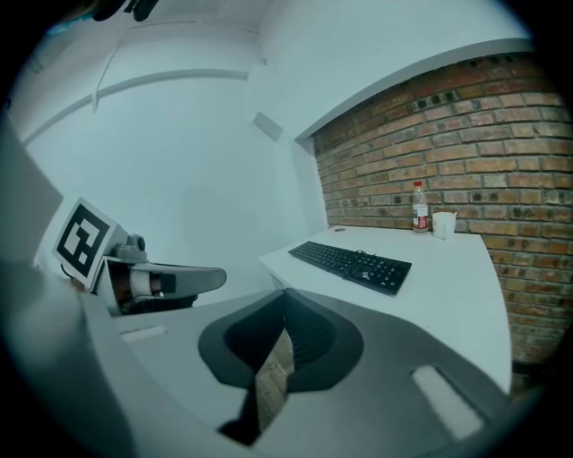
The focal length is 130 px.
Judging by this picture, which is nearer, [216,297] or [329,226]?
[216,297]

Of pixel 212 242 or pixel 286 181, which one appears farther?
pixel 286 181

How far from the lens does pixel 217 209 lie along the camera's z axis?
762 millimetres

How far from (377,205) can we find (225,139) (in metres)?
0.996

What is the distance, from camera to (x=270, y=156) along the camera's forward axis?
90.4 cm

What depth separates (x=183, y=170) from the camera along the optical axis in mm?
656

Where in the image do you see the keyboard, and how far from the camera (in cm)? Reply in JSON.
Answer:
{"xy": [352, 262], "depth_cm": 36.5}

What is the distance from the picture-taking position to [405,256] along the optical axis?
1.133 feet

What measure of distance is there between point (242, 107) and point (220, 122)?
210 mm

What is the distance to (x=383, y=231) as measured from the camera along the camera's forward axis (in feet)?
1.945

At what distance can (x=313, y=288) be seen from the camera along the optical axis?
33.4cm

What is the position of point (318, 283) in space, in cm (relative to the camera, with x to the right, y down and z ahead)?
(9.0, 15.8, 35.1)

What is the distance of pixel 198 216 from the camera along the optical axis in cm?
71.5

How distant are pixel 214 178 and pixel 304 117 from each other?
0.665m

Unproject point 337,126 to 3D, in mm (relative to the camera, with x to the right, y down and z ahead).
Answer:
(318, -603, 685)

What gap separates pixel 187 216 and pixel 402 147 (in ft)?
3.814

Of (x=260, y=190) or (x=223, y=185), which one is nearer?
(x=223, y=185)

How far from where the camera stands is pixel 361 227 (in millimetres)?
744
